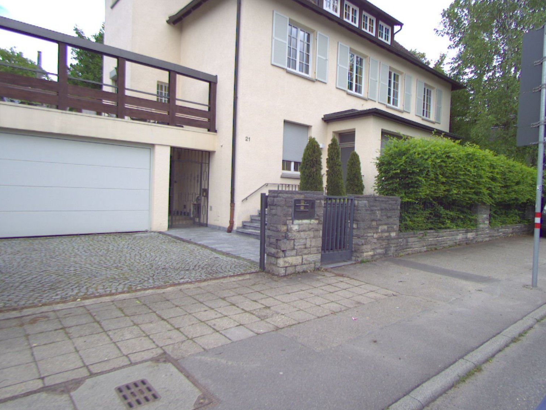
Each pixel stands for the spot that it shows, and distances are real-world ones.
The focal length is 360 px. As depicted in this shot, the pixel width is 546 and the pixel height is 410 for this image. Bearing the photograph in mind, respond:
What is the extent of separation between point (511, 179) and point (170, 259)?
11529mm

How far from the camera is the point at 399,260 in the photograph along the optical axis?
309 inches

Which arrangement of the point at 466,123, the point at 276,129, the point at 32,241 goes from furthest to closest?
the point at 466,123 → the point at 276,129 → the point at 32,241

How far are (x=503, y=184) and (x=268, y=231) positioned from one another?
9.96 m

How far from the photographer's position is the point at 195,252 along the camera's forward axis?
803 centimetres

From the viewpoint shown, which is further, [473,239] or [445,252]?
[473,239]

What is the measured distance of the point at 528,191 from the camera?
13529 millimetres

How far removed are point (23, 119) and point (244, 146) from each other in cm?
560

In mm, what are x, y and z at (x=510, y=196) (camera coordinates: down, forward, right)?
(-298, 12530, 8331)

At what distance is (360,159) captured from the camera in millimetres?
12512

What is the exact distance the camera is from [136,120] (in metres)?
12.1

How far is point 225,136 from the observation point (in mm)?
11662

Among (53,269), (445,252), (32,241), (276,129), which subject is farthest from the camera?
(276,129)

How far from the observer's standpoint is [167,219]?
12931 mm

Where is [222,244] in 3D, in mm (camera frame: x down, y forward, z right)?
(946, 8977, -1252)

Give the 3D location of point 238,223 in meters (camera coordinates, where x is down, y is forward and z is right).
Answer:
(0.54, 11.15, -1.05)

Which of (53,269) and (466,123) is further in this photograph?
(466,123)

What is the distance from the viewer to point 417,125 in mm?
13645

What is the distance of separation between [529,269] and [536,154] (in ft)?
46.7

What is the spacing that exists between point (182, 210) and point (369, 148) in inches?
285

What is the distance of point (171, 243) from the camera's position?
884 centimetres

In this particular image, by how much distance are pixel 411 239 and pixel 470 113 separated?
13.4 metres

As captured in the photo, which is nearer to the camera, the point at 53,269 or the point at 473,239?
the point at 53,269
